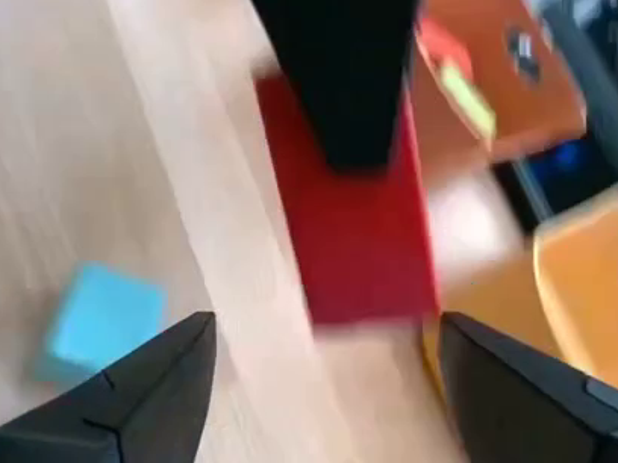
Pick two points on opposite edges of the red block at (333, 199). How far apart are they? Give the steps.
Real size ≈ 2.9 cm
Edge pixels: (284, 206), (422, 187)
Apparent size = sqrt((422 - 284)^2 + (206 - 187)^2) = 139 px
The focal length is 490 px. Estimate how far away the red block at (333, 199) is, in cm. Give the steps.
Depth = focal length * real size / apparent size = 490 * 2.9 / 139 = 10.2 cm
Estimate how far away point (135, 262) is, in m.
0.190
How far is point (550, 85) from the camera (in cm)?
36.8
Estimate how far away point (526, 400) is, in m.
0.072
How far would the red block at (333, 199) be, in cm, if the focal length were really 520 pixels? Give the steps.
Depth = focal length * real size / apparent size = 520 * 2.9 / 139 = 10.8 cm
